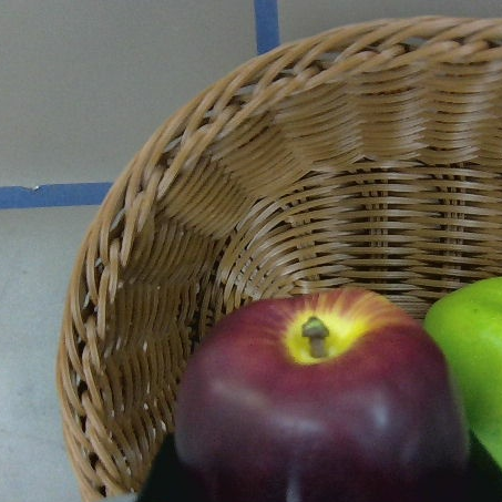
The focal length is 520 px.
In the wrist camera's image, what's the vertical gap between the red apple at <318, 418> and the gripper's pointing direction (cm)? Positive means up.
+2.7
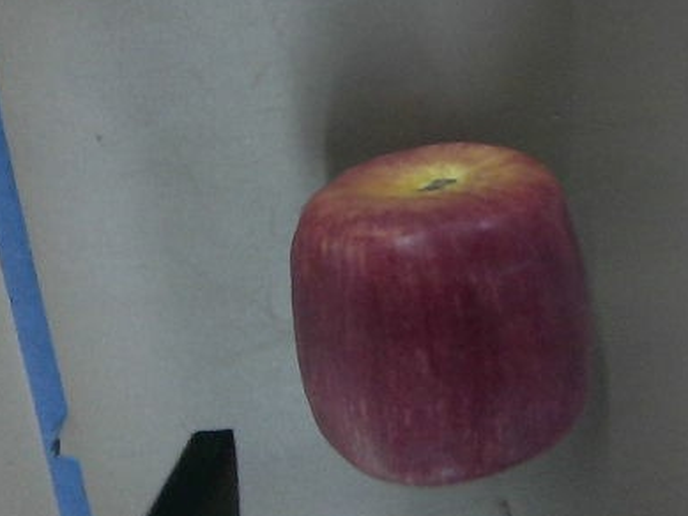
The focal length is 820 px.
In the wrist camera's image, what's the vertical gap between the red apple at <443, 306> and the gripper's pointing direction (cm)? Count up as positive.
+2.3
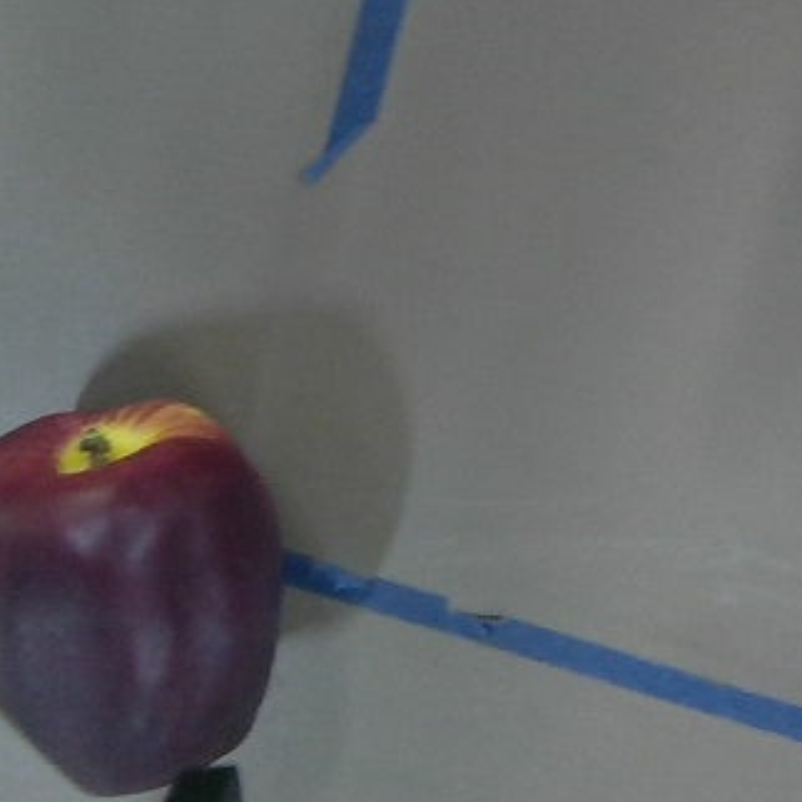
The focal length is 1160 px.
In the wrist camera's image, what's the vertical gap between the red apple at <108, 544> and the gripper's pointing direction (cm)? Use signs: + is up.
+1.3
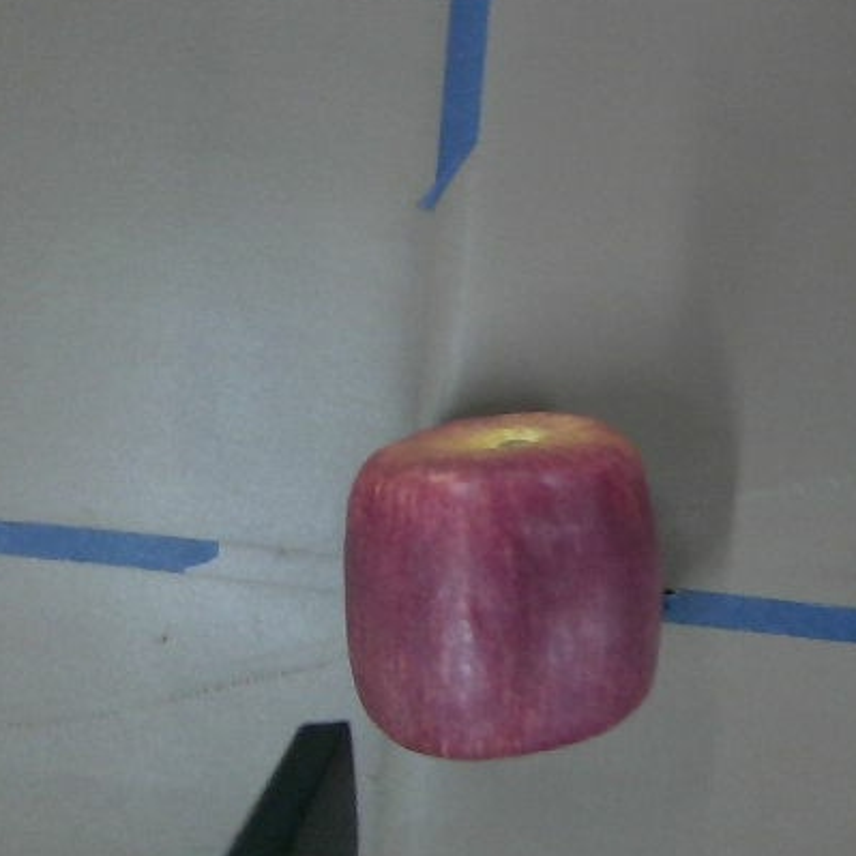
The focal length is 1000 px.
In the wrist camera's image, what's the vertical gap between the red apple at <503, 588> and the gripper's pointing direction (cm)? Positive means up.
+1.1
